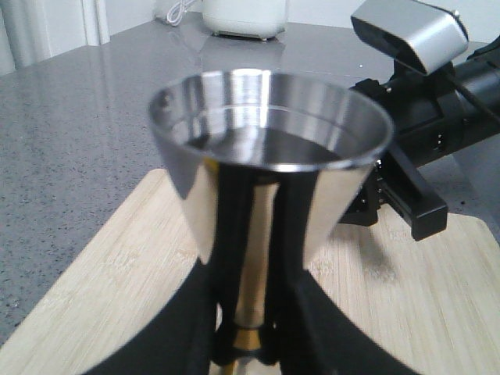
Query: How far left or right of the fingertips is the jigger at pixel 269,152? Use cm.
Result: 0.5 centimeters right
Query: In the end effector's frame, what's the up/down move from the current aim to the jigger at pixel 269,152?
A: 4.4 centimeters down
B: 4.4 centimeters up
Result: B
